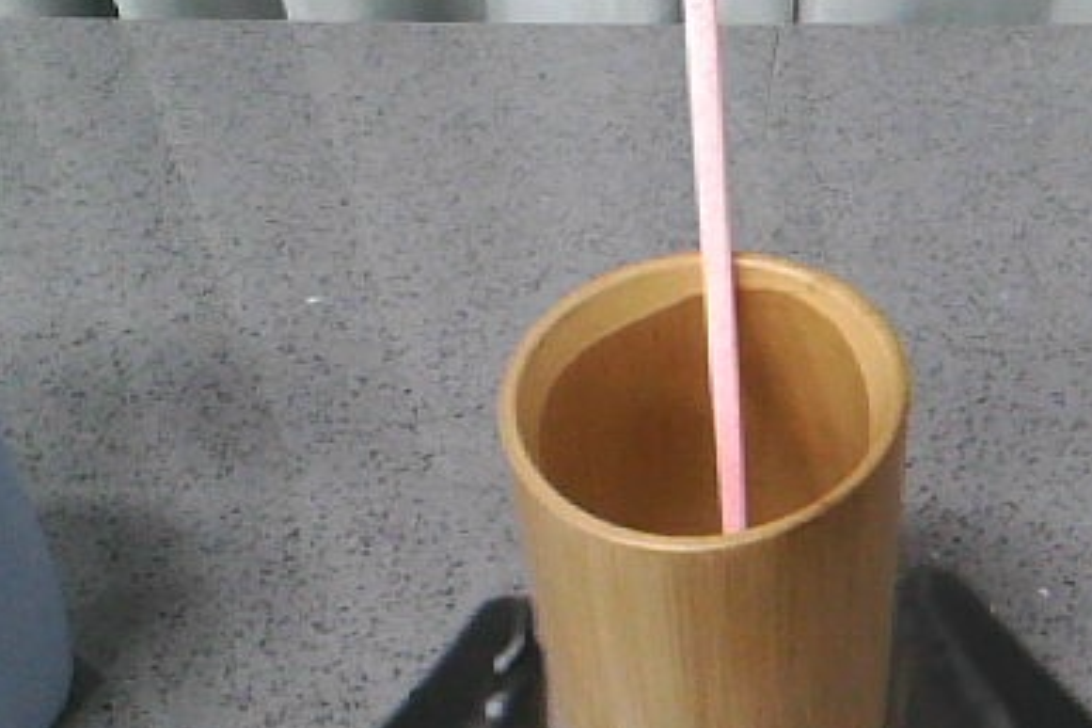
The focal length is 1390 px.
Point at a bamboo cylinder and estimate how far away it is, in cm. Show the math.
Position in the image: (720, 664)
Edges: (531, 575), (893, 575)
Size in pixels = 893 - 531 = 362 px
Real size ≈ 7.1 cm
Depth = focal length · real size / size in pixels = 1390 · 7.1 / 362 = 27.3 cm
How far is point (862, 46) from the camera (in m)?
0.612
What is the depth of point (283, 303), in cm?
49.7
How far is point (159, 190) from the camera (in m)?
0.554
